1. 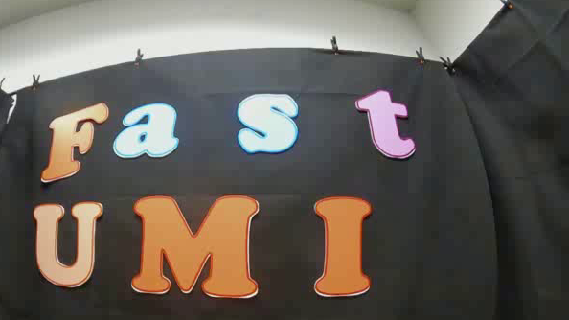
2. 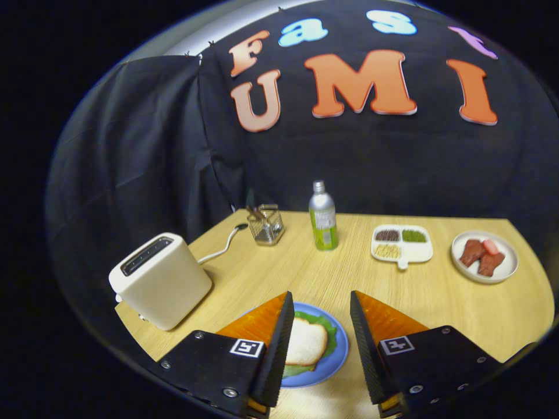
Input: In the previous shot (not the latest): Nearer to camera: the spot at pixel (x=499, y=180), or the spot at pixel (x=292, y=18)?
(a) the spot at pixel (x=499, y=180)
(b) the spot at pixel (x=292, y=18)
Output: a
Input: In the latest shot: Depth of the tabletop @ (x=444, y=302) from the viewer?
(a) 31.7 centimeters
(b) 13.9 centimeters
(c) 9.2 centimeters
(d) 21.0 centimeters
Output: d
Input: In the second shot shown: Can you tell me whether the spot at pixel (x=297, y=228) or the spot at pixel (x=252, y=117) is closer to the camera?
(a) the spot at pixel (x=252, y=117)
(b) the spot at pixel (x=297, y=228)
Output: b
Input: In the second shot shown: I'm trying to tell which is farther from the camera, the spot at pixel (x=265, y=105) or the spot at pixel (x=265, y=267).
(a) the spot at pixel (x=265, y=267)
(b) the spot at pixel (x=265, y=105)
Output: b
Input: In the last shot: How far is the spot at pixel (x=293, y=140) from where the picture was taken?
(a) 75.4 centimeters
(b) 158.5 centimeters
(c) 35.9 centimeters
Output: a
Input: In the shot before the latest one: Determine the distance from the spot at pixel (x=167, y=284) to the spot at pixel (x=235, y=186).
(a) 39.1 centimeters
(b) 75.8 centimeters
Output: a
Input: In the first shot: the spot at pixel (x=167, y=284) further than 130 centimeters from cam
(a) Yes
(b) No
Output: b
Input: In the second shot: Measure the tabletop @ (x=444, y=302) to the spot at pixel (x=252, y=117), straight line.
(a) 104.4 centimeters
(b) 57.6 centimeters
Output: a
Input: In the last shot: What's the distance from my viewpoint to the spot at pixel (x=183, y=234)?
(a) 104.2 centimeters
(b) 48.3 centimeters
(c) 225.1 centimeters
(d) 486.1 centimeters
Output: a
